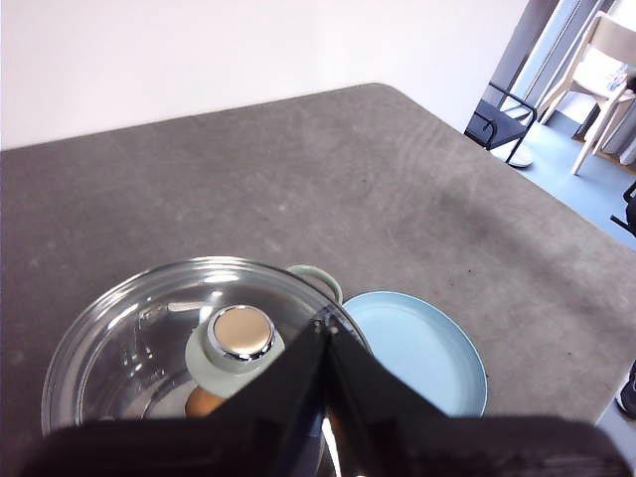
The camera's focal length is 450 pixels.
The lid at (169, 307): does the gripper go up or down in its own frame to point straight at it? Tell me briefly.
You'd move down.
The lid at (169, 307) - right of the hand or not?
no
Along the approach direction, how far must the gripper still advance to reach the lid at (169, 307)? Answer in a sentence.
Along the gripper's pointing direction, the lid at (169, 307) lies ahead of the fingertips by 24.3 cm.
